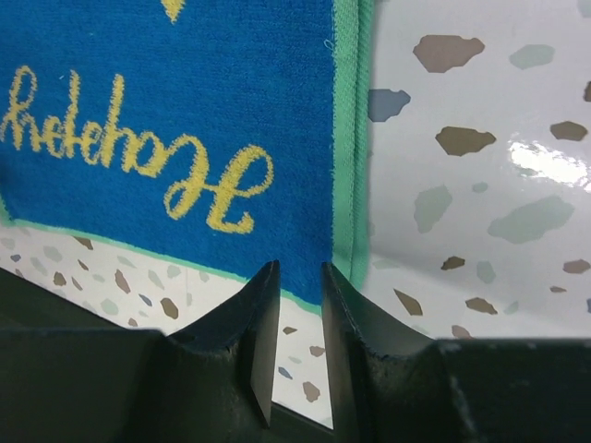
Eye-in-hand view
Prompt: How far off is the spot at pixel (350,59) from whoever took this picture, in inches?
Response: 4.9 in

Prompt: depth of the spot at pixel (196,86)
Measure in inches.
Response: 6.0 in

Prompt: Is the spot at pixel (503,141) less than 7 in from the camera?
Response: yes

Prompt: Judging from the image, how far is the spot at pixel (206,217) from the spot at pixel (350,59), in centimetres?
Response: 10.4 cm

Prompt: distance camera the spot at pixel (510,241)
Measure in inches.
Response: 5.6 in

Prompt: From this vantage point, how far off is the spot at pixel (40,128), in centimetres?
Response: 19.9 cm

